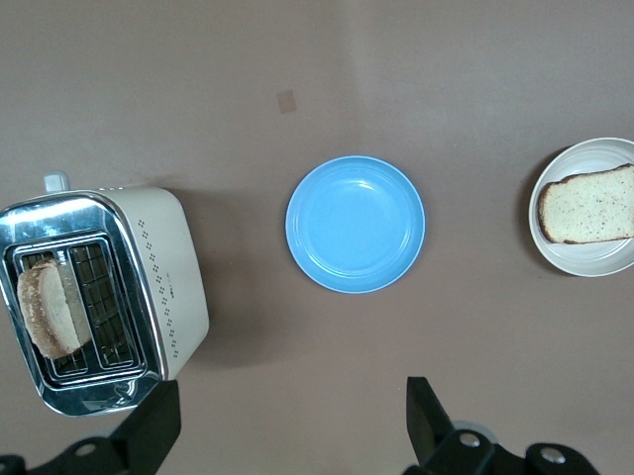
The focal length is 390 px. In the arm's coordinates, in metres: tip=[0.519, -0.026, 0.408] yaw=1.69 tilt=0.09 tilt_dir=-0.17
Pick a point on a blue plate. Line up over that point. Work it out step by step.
Blue plate: at (355, 215)
Going straight down, the gripper lands at: (320, 234)
Offset right in the picture ~ 0.051 m
Offset up in the picture ~ 0.027 m
Picture right, in the arm's axes = (cos(yaw), sin(yaw)) = (cos(1.69), sin(1.69)) = (-0.119, 0.993)
Picture up, in the arm's axes = (-sin(yaw), cos(yaw)) = (-0.993, -0.119)
Move = offset right * picture right + offset up * picture up = 0.051 * (-0.119, 0.993) + 0.027 * (-0.993, -0.119) = (-0.033, 0.047) m
New position = tip + move = (0.519, -0.026) + (-0.033, 0.047) = (0.486, 0.021) m
Distance to move = sqrt((-0.033)**2 + 0.047**2) = 0.057 m
Lined up before moving (within 0.02 m)? 0.057 >= 0.02, so no
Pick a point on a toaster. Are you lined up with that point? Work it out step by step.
Toaster: at (120, 241)
Going straight down, the gripper lands at: (320, 234)
Offset right in the picture ~ -0.204 m
Offset up in the picture ~ 0.024 m
Picture right, in the arm's axes = (cos(yaw), sin(yaw)) = (cos(1.69), sin(1.69)) = (-0.119, 0.993)
Picture up, in the arm's axes = (-sin(yaw), cos(yaw)) = (-0.993, -0.119)
Move = offset right * picture right + offset up * picture up = -0.204 * (-0.119, 0.993) + 0.024 * (-0.993, -0.119) = (0.000, -0.205) m
New position = tip + move = (0.519, -0.026) + (0.000, -0.205) = (0.519, -0.231) m
Distance to move = sqrt(0.000**2 + (-0.205)**2) = 0.205 m
Lined up (within 0.02 m)? 0.205 >= 0.02, so no
